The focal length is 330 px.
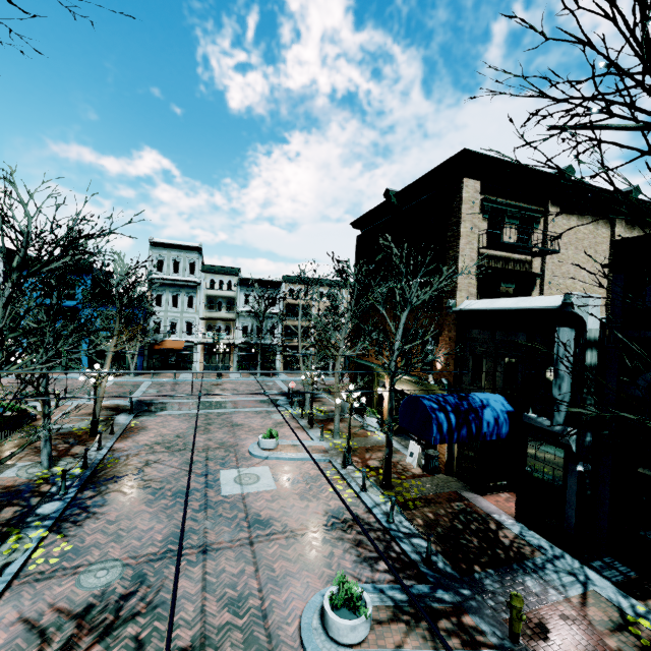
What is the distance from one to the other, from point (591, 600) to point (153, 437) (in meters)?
18.2

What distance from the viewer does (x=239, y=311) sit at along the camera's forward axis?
3756cm

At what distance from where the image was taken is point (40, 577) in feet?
26.3

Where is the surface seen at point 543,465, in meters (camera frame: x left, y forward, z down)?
(-7.12, 10.62, 4.56)

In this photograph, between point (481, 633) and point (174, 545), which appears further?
point (174, 545)

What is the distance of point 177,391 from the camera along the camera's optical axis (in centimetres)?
2789

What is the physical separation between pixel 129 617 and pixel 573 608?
10245 millimetres

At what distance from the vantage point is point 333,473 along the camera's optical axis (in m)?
14.3

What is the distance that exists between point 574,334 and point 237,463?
13.9m

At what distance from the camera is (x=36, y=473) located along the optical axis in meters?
12.6

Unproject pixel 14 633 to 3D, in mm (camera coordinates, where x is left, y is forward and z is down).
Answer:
(6317, 6617, 6255)

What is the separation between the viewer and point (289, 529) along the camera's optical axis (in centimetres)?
1035

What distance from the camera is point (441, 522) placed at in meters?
11.0

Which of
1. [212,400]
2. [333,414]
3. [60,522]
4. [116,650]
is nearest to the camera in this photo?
[116,650]

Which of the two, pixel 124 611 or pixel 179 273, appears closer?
pixel 124 611

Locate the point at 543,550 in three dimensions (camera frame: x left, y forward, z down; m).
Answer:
(-6.56, 9.79, 6.78)

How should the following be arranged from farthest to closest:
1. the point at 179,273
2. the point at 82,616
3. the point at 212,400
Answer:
the point at 179,273 > the point at 212,400 > the point at 82,616

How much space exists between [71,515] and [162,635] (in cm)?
607

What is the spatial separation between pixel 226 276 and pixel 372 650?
35.8 metres

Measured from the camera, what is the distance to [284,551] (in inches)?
368

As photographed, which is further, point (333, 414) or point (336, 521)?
point (333, 414)

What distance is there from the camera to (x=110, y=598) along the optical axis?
24.7 ft

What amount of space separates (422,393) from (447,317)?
4.17 meters
